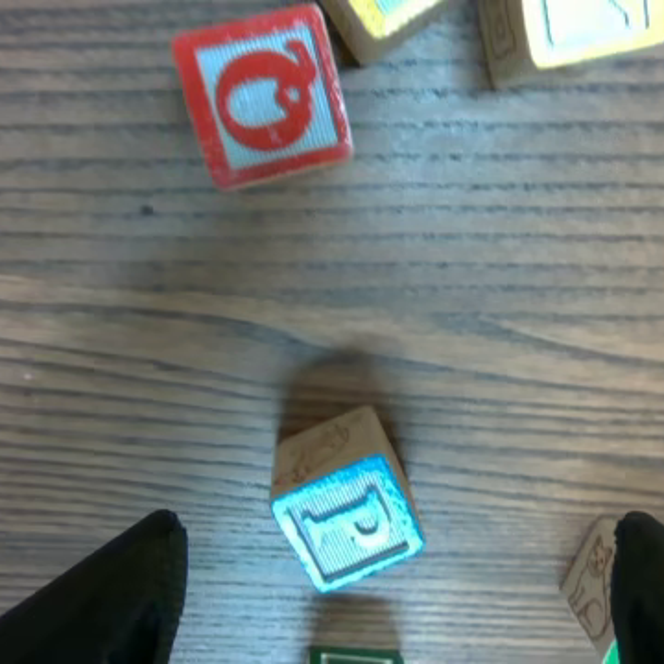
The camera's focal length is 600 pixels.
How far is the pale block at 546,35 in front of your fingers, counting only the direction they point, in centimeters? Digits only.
6.2
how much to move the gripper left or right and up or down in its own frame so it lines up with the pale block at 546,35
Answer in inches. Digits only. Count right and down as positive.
1.2, -2.9
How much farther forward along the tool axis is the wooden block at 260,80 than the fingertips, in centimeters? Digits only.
5.5
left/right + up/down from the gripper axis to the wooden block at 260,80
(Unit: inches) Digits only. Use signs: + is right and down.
-1.0, -2.6
